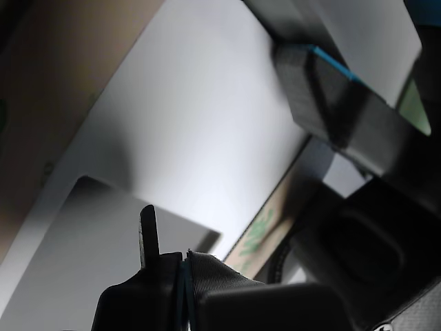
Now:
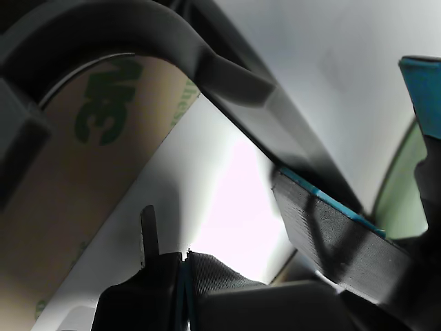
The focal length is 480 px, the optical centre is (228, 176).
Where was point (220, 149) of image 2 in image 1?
[221, 15]
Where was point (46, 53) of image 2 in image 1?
out of view
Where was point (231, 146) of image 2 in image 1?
[231, 14]
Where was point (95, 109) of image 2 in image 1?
out of view
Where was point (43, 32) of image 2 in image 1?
out of view
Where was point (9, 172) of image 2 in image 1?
out of view
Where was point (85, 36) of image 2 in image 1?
out of view
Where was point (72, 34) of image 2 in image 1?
out of view
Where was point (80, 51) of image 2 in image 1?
out of view
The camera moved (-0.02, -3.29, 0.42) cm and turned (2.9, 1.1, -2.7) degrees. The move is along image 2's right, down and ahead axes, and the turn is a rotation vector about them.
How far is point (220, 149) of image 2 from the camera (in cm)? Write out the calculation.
Same point in image 1: (221, 15)
Lens distortion: too large to triangulate
Estimated depth ≈ 12.9 cm
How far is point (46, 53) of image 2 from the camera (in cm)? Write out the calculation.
Same point in image 1: out of view, so can't triangulate
Estimated depth ≈ 8.5 cm
